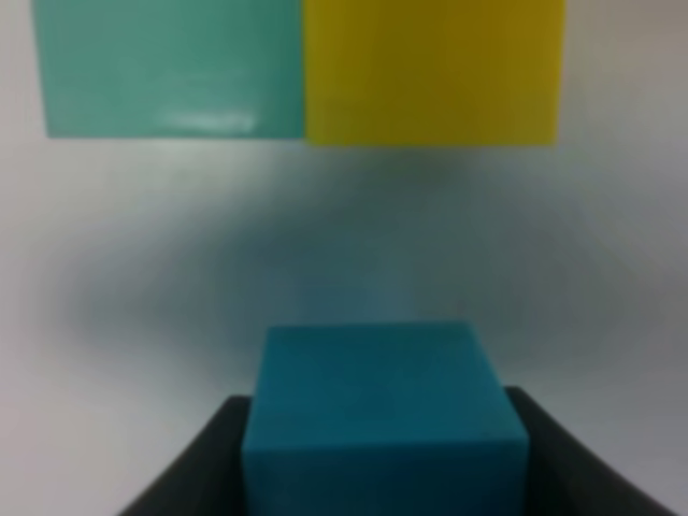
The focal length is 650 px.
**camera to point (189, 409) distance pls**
Around 16.2 cm

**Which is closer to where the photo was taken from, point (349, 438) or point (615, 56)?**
Point (349, 438)

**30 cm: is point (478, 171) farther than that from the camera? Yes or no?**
No

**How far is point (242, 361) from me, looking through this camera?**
Around 16.0 cm

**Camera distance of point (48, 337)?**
Around 15.7 cm

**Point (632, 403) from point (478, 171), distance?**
Around 7.3 cm

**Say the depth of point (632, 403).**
Around 16.7 cm

